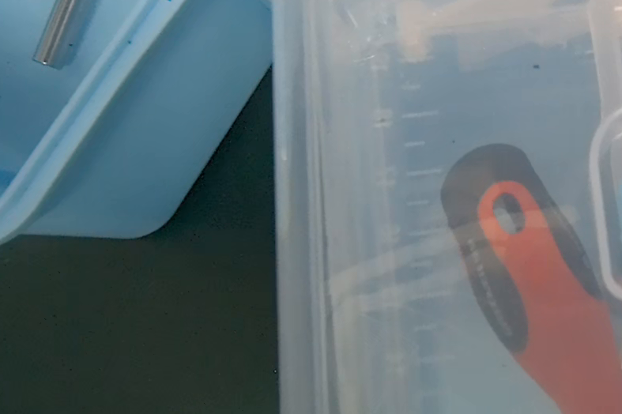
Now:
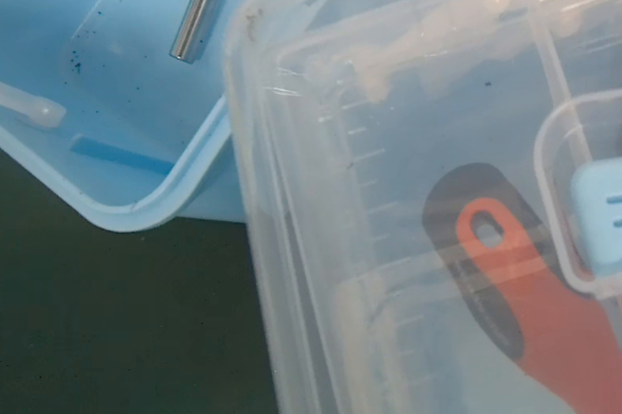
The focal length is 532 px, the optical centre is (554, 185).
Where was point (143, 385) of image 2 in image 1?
out of view
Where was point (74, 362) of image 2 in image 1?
out of view
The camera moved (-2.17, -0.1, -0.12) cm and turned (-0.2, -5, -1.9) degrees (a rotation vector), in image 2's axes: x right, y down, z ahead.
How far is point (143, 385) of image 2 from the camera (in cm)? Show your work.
Same point in image 1: out of view, so can't triangulate
Estimated depth ≈ 22.4 cm
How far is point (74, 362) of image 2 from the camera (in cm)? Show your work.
Same point in image 1: out of view, so can't triangulate
Estimated depth ≈ 22.9 cm
